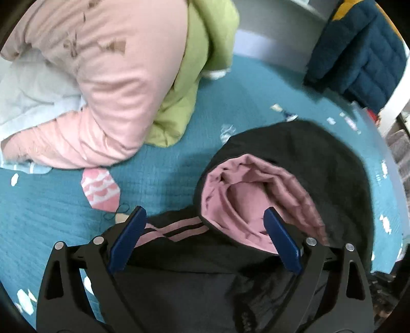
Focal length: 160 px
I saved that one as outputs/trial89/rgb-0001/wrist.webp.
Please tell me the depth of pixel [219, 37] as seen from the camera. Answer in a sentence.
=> Looking through the camera, pixel [219, 37] is about 23.0 cm away.
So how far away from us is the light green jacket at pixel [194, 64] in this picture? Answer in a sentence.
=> The camera sees the light green jacket at pixel [194, 64] at a depth of 23.3 cm.
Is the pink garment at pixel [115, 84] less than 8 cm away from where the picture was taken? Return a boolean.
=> false
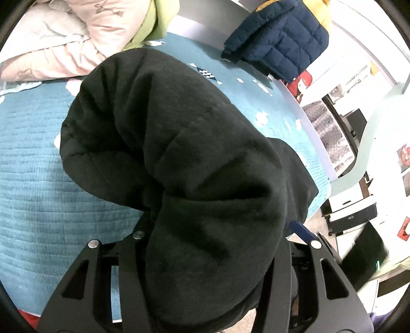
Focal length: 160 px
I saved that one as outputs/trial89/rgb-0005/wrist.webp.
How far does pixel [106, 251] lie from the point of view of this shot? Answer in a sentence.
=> The depth of pixel [106, 251] is 6.0 cm.
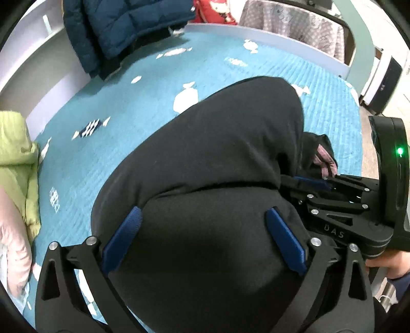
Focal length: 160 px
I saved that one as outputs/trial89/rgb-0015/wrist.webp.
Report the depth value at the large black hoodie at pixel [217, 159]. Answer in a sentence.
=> Relative to the camera, the large black hoodie at pixel [217, 159] sits at a depth of 10.9 cm.
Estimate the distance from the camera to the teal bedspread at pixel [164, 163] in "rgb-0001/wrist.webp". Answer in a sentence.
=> The teal bedspread at pixel [164, 163] in "rgb-0001/wrist.webp" lies at roughly 26.5 cm from the camera.
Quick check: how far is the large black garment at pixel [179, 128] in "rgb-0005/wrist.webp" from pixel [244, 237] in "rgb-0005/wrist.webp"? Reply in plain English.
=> Straight-line distance, the large black garment at pixel [179, 128] in "rgb-0005/wrist.webp" to pixel [244, 237] in "rgb-0005/wrist.webp": 5.8 cm.
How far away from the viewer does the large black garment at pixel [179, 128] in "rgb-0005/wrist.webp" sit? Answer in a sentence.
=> The range from the camera to the large black garment at pixel [179, 128] in "rgb-0005/wrist.webp" is 7.4 cm.
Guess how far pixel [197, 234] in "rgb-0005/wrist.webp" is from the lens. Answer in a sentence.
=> Seen from the camera, pixel [197, 234] in "rgb-0005/wrist.webp" lies at a depth of 6.3 cm.
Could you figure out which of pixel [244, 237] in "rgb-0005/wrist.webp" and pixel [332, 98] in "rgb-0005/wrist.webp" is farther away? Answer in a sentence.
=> As for pixel [244, 237] in "rgb-0005/wrist.webp" and pixel [332, 98] in "rgb-0005/wrist.webp", the farther away is pixel [332, 98] in "rgb-0005/wrist.webp".
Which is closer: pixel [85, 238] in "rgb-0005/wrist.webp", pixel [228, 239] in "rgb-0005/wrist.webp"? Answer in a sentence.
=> In the depth comparison of pixel [85, 238] in "rgb-0005/wrist.webp" and pixel [228, 239] in "rgb-0005/wrist.webp", the closer one is pixel [228, 239] in "rgb-0005/wrist.webp".
